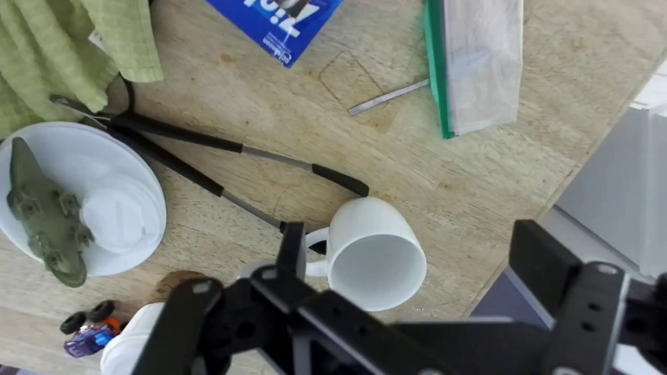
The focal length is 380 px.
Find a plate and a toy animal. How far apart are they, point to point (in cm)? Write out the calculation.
Plate: pixel (118, 153), depth ≈ 38.3 cm
Toy animal: pixel (49, 208), depth ≈ 38.4 cm
Gap across the image ≈ 8.9 cm
Depth gap = 38.4 - 38.3 = 0.1 cm
Straight-line distance = sqrt(gap across the image^2 + depth gap^2) = sqrt(8.9^2 + 0.1^2) = 8.9 cm
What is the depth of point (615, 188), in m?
0.63
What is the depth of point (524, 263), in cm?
14.8
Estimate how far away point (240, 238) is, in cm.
45.8
